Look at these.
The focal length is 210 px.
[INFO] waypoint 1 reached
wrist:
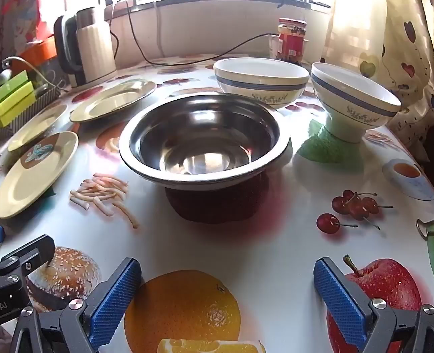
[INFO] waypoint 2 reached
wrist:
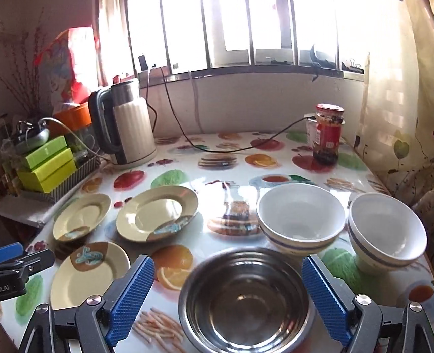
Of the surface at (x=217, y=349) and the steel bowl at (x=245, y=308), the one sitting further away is the steel bowl at (x=245, y=308).
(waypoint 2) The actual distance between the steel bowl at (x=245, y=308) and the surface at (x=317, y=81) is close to 649 millimeters.
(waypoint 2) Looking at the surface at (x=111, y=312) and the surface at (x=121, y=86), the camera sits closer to the surface at (x=111, y=312).
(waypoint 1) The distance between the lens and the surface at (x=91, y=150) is 212 millimeters.
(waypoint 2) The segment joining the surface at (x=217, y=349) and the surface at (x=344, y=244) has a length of 218 millimeters.
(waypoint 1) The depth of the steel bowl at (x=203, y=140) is 195 millimeters.
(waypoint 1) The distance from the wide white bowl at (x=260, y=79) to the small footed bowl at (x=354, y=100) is 92 millimeters.
